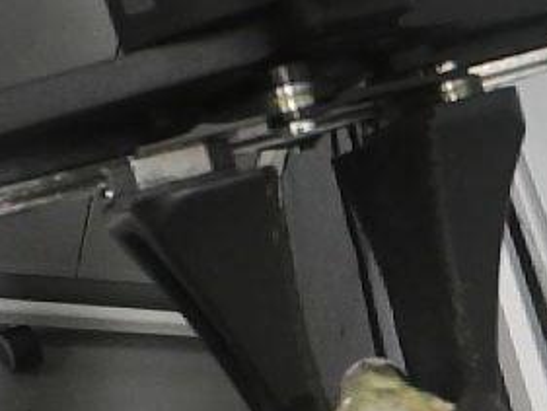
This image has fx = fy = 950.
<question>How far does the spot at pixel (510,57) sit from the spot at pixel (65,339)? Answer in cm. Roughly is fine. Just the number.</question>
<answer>115</answer>
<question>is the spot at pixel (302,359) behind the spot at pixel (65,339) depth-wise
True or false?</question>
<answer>False.</answer>
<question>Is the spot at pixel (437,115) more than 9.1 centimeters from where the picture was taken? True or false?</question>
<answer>True.</answer>
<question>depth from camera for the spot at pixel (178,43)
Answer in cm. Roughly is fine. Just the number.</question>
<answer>16</answer>
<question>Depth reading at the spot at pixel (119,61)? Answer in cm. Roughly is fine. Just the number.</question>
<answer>16</answer>
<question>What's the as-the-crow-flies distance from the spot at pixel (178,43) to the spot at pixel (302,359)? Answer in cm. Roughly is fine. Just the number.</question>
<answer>6</answer>
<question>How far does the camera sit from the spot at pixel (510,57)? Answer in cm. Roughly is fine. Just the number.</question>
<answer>19</answer>
